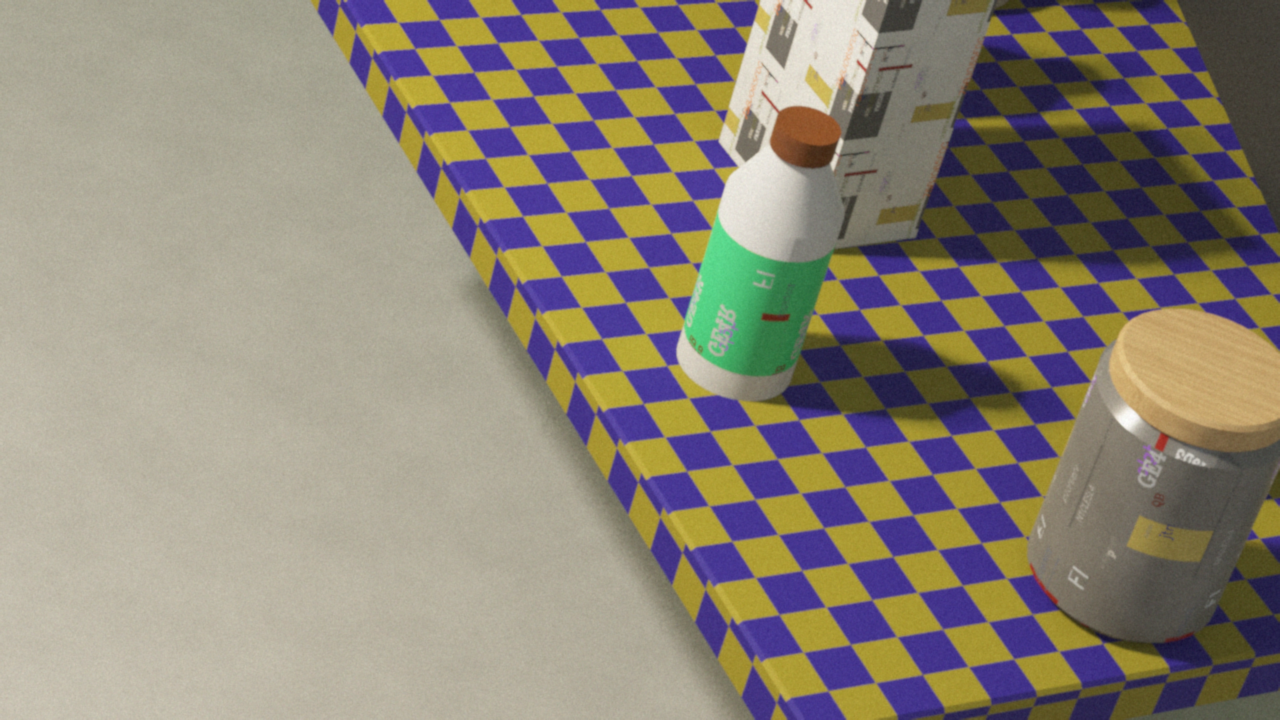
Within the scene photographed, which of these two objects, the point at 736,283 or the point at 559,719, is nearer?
the point at 736,283

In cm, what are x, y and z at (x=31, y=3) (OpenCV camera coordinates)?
(-49.5, -29.0, 277.3)

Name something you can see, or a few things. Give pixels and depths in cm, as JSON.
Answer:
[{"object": "bottle", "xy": [765, 262], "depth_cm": 153.6}]

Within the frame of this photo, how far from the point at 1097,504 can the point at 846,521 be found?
12.0cm

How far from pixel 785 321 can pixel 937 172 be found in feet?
0.58

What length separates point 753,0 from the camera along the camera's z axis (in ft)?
6.12

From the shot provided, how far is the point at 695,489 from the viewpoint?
1.53 metres

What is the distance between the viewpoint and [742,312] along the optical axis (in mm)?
1555

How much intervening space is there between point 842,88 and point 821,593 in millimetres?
278

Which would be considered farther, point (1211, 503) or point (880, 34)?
point (880, 34)

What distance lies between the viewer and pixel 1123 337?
57.81 inches

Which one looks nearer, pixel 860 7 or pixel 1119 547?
pixel 1119 547

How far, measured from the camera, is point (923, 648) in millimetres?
1479

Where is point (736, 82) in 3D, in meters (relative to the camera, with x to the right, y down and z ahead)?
(0.049, -0.140, 1.725)

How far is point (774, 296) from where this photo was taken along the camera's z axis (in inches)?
60.93

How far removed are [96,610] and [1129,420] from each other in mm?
985

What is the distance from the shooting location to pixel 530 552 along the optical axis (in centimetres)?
239.0

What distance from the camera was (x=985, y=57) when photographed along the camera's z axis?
6.145ft
